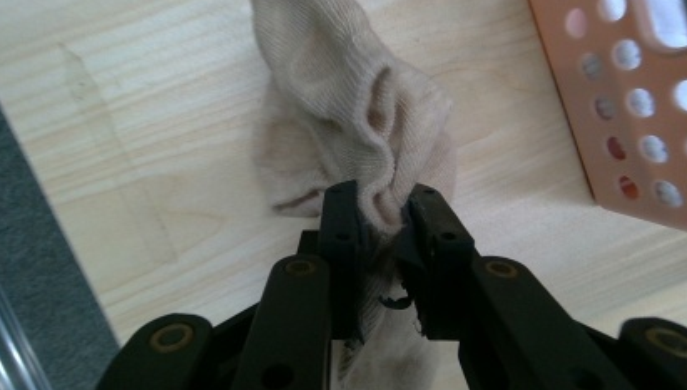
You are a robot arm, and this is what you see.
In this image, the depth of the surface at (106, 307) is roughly 15cm.
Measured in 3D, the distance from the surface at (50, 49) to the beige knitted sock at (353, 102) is 13cm.
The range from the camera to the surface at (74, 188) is 14cm.
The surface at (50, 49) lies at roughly 14cm from the camera.
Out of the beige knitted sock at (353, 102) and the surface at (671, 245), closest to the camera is the beige knitted sock at (353, 102).
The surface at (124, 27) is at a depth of 14cm.
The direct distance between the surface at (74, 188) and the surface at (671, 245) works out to 25cm.
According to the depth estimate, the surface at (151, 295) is 15cm from the camera.
